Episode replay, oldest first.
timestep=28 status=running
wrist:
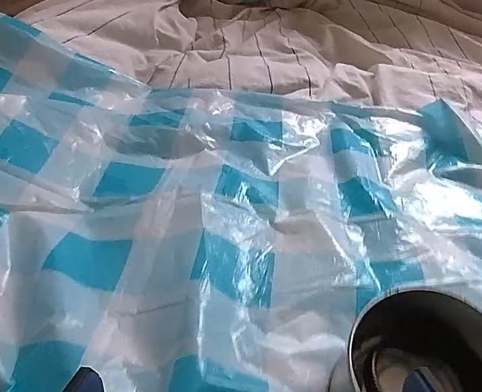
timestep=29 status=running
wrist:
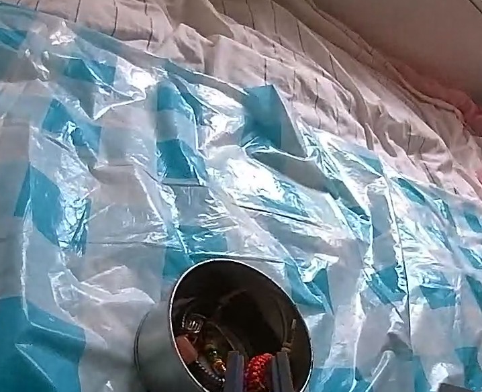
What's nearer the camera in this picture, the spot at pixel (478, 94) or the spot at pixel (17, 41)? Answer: Going with the spot at pixel (17, 41).
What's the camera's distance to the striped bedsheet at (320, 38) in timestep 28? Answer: The camera is 732 mm from the striped bedsheet at (320, 38) in timestep 28.
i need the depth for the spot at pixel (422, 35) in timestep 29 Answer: Its depth is about 1126 mm.
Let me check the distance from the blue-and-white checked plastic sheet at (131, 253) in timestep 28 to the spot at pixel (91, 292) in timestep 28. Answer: They're about 47 mm apart.
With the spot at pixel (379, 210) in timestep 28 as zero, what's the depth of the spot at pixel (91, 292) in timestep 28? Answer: Roughly -86 mm.
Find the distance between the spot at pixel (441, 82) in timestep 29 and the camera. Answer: 1244 mm.
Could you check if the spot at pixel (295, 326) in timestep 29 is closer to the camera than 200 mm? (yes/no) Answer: no
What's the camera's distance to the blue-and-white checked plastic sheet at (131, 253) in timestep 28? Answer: Somewhere near 292 mm.
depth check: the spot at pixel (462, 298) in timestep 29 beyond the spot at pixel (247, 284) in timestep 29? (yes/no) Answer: yes
